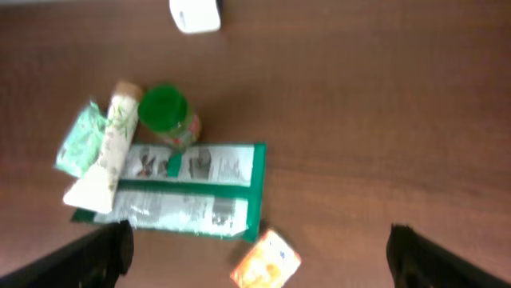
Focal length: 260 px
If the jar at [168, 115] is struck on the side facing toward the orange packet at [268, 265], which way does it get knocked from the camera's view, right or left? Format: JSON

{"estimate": "left"}

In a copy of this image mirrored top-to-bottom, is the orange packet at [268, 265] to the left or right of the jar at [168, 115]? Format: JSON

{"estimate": "right"}

